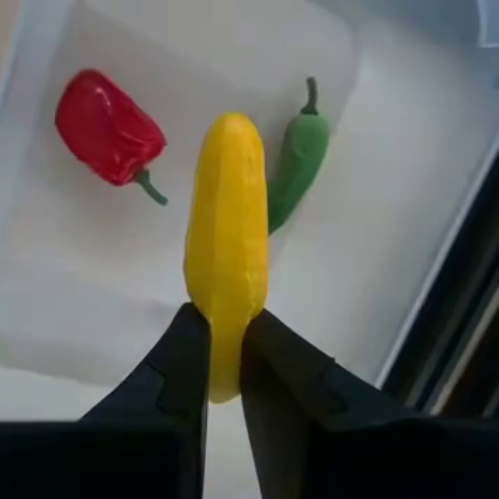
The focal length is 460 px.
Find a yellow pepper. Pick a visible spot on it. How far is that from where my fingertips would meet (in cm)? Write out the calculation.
Where the fingertips would meet: at (231, 328), depth: about 10.9 cm
Yellow pepper: at (224, 241), depth: about 9.4 cm
Ahead = object depth - fingertip depth = 9.4 - 10.9 = -1.5 cm
Right of the fingertips: about -0.3 cm
Down from the fingertips: about -2.0 cm
Total distance = sqrt(ahead^2 + right^2 + down^2) = sqrt((-1.5)^2 + (-0.3)^2 + (-2.0)^2) = 2.5 cm
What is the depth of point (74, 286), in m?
0.17
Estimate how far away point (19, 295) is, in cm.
16.7
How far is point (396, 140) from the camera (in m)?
0.20
